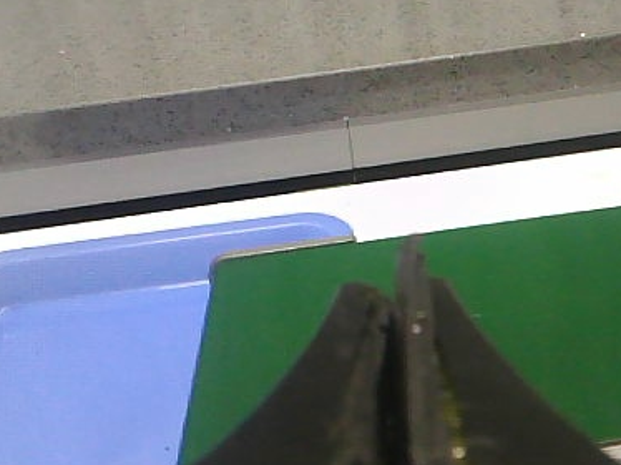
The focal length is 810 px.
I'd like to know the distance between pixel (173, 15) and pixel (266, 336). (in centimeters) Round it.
Roughly 41 cm.

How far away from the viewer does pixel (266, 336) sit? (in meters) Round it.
Roughly 0.40 m.

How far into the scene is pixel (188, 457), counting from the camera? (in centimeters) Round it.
Roughly 35 cm.

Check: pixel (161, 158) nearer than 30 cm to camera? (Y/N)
N.

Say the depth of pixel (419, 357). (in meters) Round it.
Roughly 0.09 m.

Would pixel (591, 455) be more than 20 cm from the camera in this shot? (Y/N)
N.

